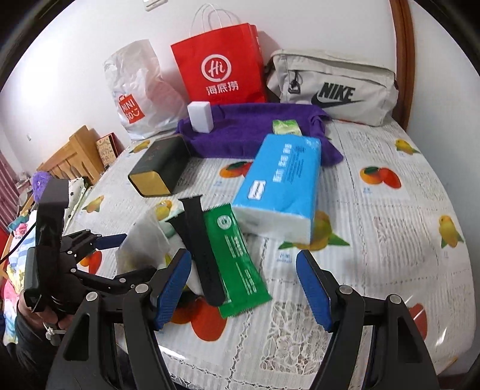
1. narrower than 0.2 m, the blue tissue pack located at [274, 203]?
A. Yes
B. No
A
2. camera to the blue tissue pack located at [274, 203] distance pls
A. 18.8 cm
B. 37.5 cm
A
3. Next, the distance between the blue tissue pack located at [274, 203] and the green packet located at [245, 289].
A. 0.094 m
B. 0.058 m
A
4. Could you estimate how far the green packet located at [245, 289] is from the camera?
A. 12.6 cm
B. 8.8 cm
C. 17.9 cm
C
